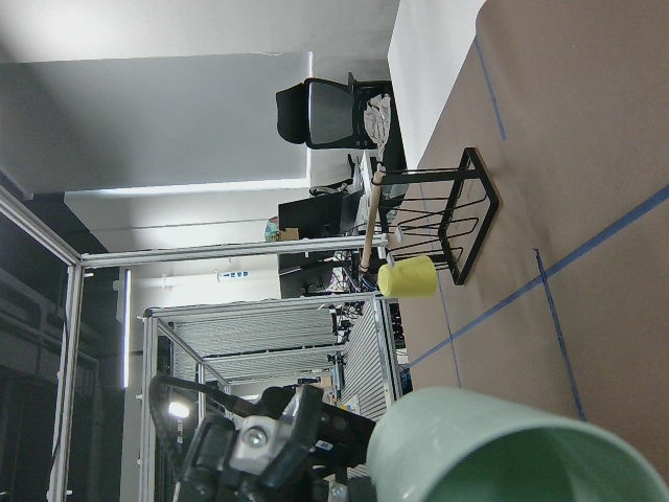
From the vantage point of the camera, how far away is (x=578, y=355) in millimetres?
555

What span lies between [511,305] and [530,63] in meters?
0.335

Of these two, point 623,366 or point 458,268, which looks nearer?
point 623,366

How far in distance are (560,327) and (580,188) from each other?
0.172m

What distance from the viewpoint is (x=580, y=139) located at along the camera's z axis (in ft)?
1.711

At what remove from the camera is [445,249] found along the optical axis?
3.121 ft

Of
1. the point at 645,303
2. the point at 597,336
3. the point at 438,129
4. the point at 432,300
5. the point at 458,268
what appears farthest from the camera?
the point at 432,300

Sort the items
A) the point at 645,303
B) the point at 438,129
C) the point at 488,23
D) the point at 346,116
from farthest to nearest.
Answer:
1. the point at 346,116
2. the point at 438,129
3. the point at 488,23
4. the point at 645,303

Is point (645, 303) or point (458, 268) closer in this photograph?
point (645, 303)

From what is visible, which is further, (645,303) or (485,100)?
(485,100)

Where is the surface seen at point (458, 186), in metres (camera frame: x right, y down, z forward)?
(0.220, -0.113, 0.869)

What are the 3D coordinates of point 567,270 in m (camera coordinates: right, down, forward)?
(0.270, 0.024, 0.565)

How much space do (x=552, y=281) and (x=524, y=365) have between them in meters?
0.156

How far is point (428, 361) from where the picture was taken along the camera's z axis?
117.2cm

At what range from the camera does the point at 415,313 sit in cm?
124.8

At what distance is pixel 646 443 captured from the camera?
18.00 inches

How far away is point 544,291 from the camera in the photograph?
619mm

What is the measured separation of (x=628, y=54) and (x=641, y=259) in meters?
0.189

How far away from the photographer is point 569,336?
571 millimetres

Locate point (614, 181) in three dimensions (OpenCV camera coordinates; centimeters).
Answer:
(27.4, -6.7, 47.5)

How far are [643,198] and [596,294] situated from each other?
0.123 m

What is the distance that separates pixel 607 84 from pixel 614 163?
0.078m

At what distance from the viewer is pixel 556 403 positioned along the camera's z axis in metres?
0.612
